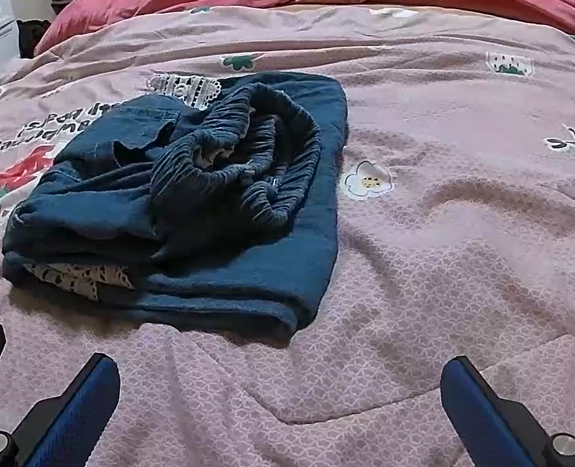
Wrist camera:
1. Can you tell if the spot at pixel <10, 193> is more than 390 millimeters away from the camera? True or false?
False.
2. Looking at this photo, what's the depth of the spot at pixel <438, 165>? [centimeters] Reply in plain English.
In this image, the depth of the spot at pixel <438, 165> is roughly 24.7 centimeters.
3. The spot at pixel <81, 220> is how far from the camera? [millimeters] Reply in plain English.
The range from the camera to the spot at pixel <81, 220> is 168 millimeters.
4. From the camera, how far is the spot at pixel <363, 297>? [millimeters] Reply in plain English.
From the lens, the spot at pixel <363, 297> is about 166 millimeters away.
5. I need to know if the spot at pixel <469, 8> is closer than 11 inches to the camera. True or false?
False.
